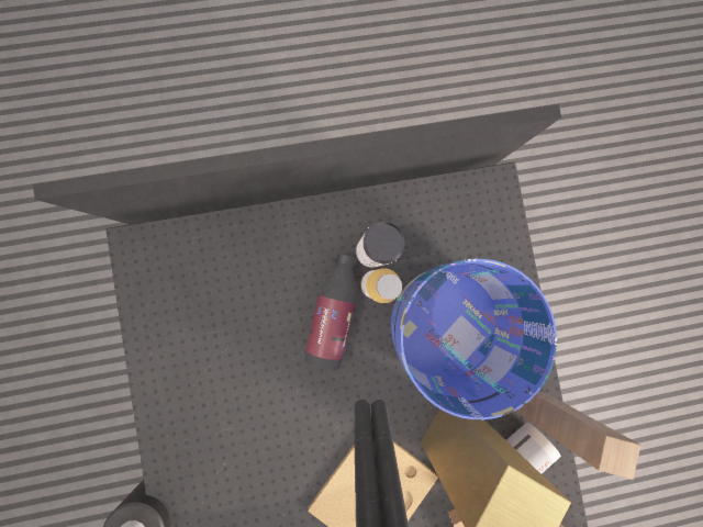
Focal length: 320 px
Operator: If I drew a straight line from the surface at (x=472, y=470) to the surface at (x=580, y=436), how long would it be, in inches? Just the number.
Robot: 5.7
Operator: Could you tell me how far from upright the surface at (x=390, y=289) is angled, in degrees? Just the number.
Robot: 90
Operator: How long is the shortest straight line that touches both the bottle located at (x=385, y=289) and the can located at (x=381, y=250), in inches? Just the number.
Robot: 0.2
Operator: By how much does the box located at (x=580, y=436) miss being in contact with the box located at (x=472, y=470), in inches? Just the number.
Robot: 2.1
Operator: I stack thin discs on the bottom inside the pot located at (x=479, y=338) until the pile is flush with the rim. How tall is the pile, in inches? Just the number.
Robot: 5.1
